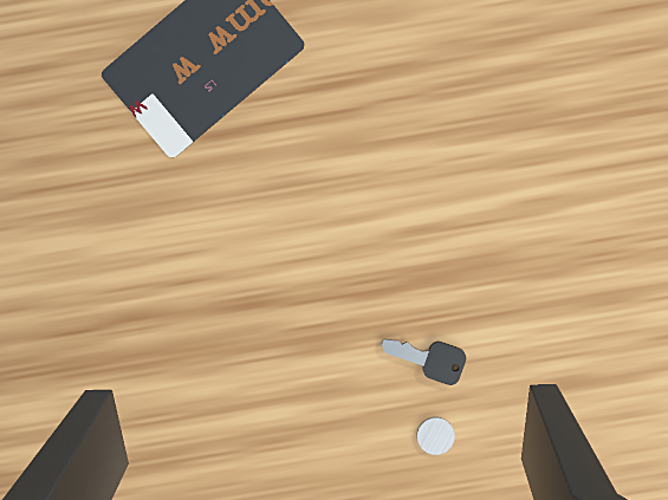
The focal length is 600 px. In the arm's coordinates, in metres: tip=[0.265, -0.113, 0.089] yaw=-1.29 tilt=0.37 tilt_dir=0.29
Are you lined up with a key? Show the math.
Key: at (430, 358)
Spot straight below the gripper: (352, 290)
Error right in the picture ≈ 0.038 m
Error up in the picture ≈ -0.034 m
Picture right, in the arm's axes = (cos(yaw), sin(yaw)) = (cos(-1.29), sin(-1.29)) = (0.277, -0.961)
Picture up, in the arm's axes = (-sin(yaw), cos(yaw)) = (0.961, 0.277)
Move = error right × picture right + error up × picture up = 0.038 × (0.277, -0.961) + (-0.034) × (0.961, 0.277) = (-0.022, -0.046) m
Target = tip + move = (0.265, -0.113) + (-0.022, -0.046) = (0.243, -0.159) m
Distance to move = √((-0.022)² + (-0.046)²) = 0.051 m
Lined up (within 0.02 m)? 0.051 ≥ 0.02, so no
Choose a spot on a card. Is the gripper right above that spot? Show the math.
Card: at (202, 59)
Spot straight below the gripper: (352, 290)
Error right in the picture ≈ -0.070 m
Error up in the picture ≈ 0.112 m
Picture right, in the arm's axes = (cos(yaw), sin(yaw)) = (cos(-1.29), sin(-1.29)) = (0.277, -0.961)
Picture up, in the arm's axes = (-sin(yaw), cos(yaw)) = (0.961, 0.277)
Move = error right × picture right + error up × picture up = -0.070 × (0.277, -0.961) + 0.112 × (0.961, 0.277) = (0.088, 0.098) m
Target = tip + move = (0.265, -0.113) + (0.088, 0.098) = (0.353, -0.015) m
Distance to move = √(0.088² + 0.098²) = 0.132 m
Lined up (within 0.02 m)? 0.132 ≥ 0.02, so no
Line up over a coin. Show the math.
Coin: at (435, 435)
Spot straight below the gripper: (352, 290)
Error right in the picture ≈ 0.040 m
Error up in the picture ≈ -0.073 m
Picture right, in the arm's axes = (cos(yaw), sin(yaw)) = (cos(-1.29), sin(-1.29)) = (0.277, -0.961)
Picture up, in the arm's axes = (-sin(yaw), cos(yaw)) = (0.961, 0.277)
Move = error right × picture right + error up × picture up = 0.040 × (0.277, -0.961) + (-0.073) × (0.961, 0.277) = (-0.059, -0.059) m
Target = tip + move = (0.265, -0.113) + (-0.059, -0.059) = (0.206, -0.172) m
Distance to move = √((-0.059)² + (-0.059)²) = 0.083 m
Lined up to begin with (within 0.02 m)? 0.083 ≥ 0.02, so no
